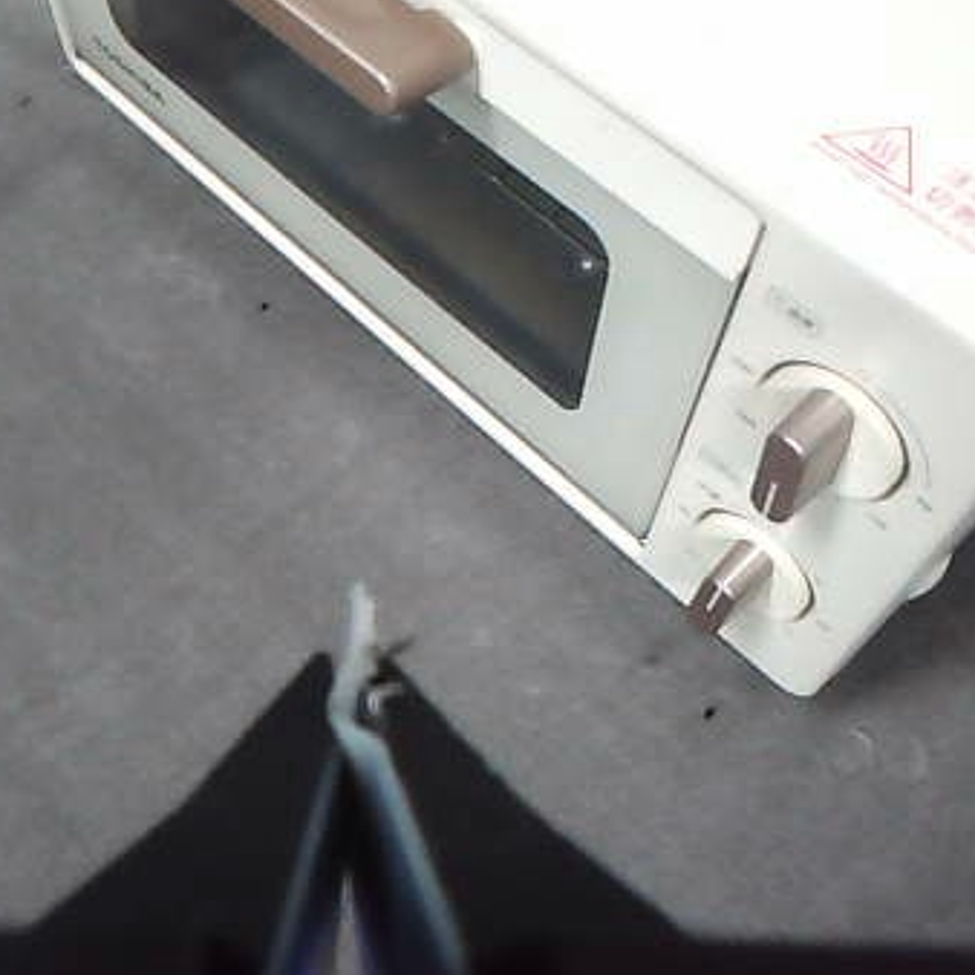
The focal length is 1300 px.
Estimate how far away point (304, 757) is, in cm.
10.4
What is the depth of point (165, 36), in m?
0.426
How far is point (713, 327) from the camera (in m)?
0.296
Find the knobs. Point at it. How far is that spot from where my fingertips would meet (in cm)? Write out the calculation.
Where the fingertips would meet: at (353, 685), depth: about 13.4 cm
Knobs: at (814, 448), depth: about 27.4 cm
Forward = object depth - fingertip depth = 27.4 - 13.4 = 14.0 cm
Right of the fingertips: about 9.7 cm
Down from the fingertips: about -2.3 cm
Total distance = sqrt(forward^2 + right^2 + down^2) = sqrt(14.0^2 + 9.7^2 + (-2.3)^2) = 17.2 cm
